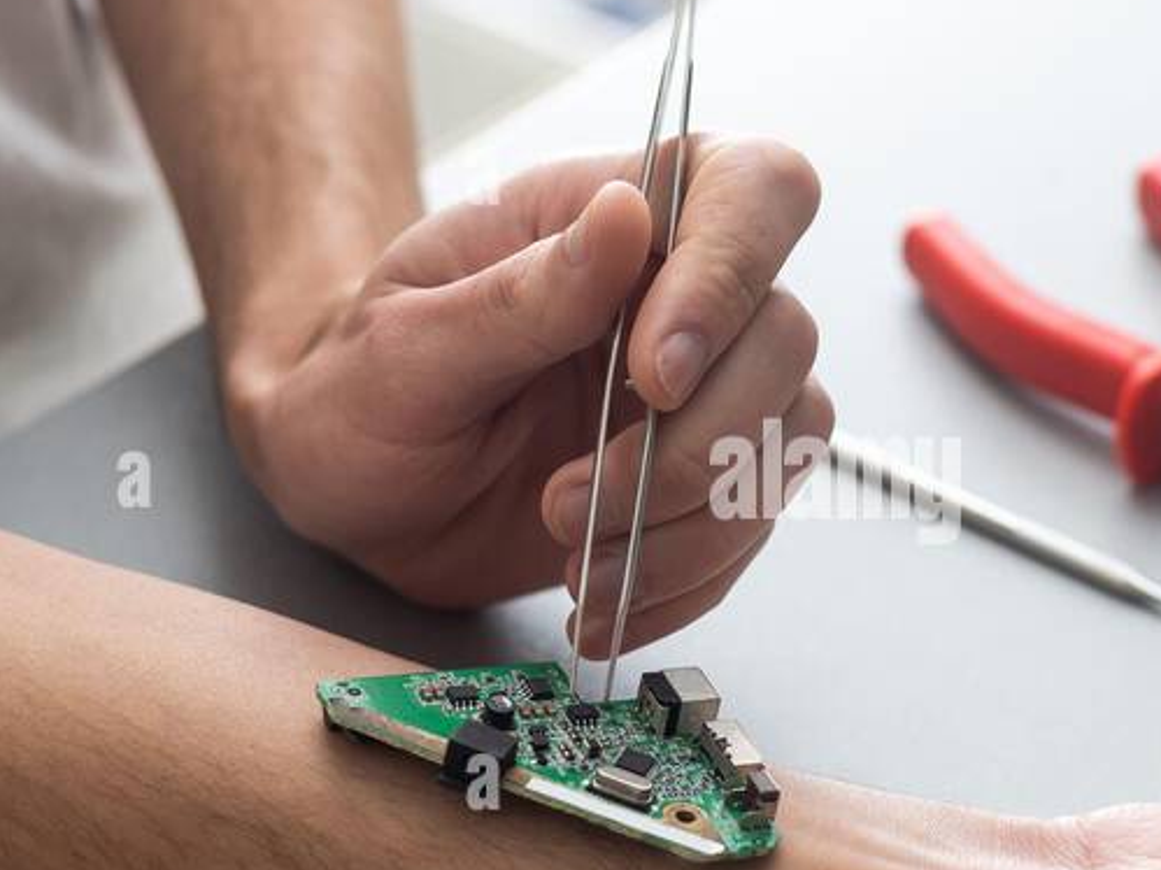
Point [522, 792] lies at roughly 64.6 centimetres from the camera.
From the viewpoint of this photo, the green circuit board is 65.6 centimetres away.
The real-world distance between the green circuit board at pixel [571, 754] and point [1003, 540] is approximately 11.4 centimetres.
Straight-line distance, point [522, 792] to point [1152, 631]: 13.0 centimetres.
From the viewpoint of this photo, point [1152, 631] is 71.6 centimetres away.
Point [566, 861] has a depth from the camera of 64.4 centimetres.
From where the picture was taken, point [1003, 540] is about 73.4 centimetres away.
